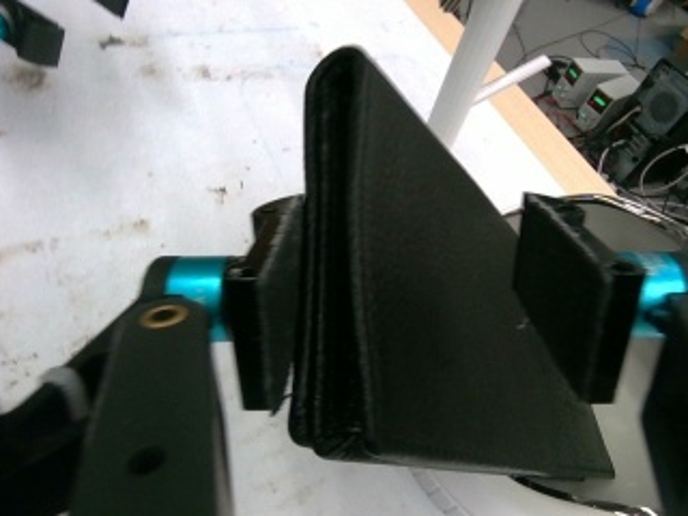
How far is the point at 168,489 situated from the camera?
0.159 ft

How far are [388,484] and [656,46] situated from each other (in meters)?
2.69

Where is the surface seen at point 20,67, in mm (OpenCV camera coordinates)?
(-217, -128, 328)

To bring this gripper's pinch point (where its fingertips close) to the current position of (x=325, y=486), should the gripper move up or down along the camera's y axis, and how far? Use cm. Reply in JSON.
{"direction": "down", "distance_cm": 9.6}

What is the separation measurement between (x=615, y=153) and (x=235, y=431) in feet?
5.15

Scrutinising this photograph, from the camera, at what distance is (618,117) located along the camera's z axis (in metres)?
1.41

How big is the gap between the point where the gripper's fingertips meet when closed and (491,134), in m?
0.31

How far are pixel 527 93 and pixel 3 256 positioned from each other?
70.30 inches

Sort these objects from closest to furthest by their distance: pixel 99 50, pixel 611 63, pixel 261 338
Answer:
pixel 261 338
pixel 99 50
pixel 611 63

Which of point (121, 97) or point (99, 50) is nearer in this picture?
point (121, 97)

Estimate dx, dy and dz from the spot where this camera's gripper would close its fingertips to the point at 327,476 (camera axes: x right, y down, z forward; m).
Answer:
(-0.024, 0.092, 0.100)

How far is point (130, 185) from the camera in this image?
28.7 centimetres

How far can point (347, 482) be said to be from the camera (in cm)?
21.1

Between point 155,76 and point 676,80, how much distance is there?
139.3 centimetres

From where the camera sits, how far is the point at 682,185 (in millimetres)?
1411

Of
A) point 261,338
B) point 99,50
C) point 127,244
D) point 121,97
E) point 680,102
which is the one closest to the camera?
point 261,338

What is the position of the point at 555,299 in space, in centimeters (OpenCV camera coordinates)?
(4.4, 0.9, 9.5)

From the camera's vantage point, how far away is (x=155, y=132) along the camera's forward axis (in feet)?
1.03

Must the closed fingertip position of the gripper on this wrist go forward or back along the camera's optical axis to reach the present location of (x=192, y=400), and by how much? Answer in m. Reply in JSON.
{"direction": "back", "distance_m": 0.052}

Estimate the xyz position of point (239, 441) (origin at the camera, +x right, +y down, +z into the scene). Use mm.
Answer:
(-47, 83, 214)

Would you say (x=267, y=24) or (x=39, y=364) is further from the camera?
(x=267, y=24)

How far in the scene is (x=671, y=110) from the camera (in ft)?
4.03

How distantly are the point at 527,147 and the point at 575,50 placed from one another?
6.485 ft

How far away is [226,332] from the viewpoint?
0.283ft

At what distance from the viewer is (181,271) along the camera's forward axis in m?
0.09

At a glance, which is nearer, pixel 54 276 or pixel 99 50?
pixel 54 276

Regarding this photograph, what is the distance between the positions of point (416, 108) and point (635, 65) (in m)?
2.16
